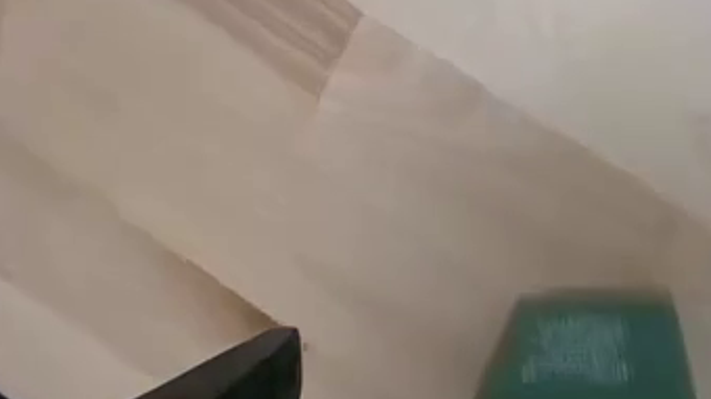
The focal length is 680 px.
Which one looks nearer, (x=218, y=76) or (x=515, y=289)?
(x=515, y=289)

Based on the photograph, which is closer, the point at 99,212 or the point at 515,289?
the point at 515,289

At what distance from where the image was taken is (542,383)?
0.123 m

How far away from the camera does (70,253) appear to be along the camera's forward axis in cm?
23.8

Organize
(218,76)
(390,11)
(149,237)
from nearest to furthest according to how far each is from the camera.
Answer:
(390,11) → (218,76) → (149,237)

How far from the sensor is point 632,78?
161mm

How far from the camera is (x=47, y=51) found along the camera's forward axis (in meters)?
0.225

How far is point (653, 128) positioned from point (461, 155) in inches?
1.97

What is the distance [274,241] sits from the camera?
20.8 centimetres

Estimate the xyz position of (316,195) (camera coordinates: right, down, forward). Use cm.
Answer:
(-1.0, -0.1, 20.0)

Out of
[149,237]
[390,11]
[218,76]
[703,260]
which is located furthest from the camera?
[149,237]

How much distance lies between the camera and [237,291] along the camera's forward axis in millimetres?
217

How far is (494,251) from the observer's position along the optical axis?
0.600 ft

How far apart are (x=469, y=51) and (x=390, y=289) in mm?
71

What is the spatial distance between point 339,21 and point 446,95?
3.5cm

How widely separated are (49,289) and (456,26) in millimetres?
164

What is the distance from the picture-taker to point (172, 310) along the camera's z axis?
0.228 meters

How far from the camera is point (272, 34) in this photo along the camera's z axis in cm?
19.6

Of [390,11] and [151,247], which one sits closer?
[390,11]

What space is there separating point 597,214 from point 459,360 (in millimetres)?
59

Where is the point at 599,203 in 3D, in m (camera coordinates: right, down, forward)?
(0.063, 0.001, 0.170)

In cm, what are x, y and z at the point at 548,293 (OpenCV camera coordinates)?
(5.3, 2.6, 17.9)

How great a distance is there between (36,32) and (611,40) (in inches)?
6.73
